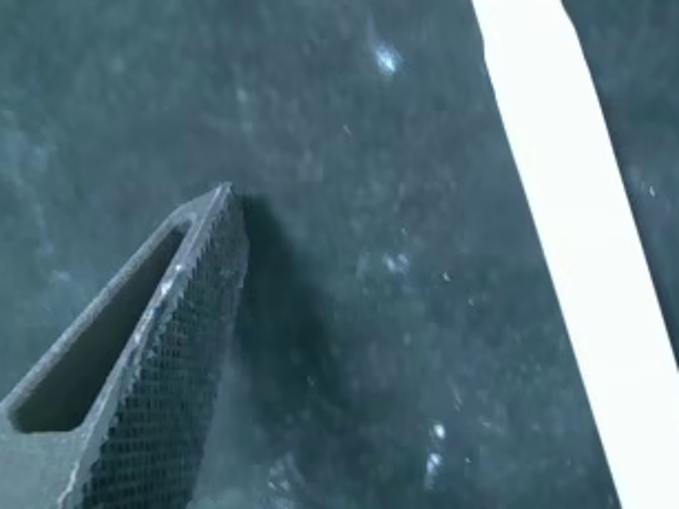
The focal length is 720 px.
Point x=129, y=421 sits 8 centimeters from the camera.
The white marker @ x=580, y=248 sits 12 centimeters from the camera.
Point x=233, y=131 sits 13 centimeters from the camera.
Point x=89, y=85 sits 13 centimeters from the camera.
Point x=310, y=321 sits 13 centimeters from the camera.
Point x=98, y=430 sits 8 centimeters from the camera.
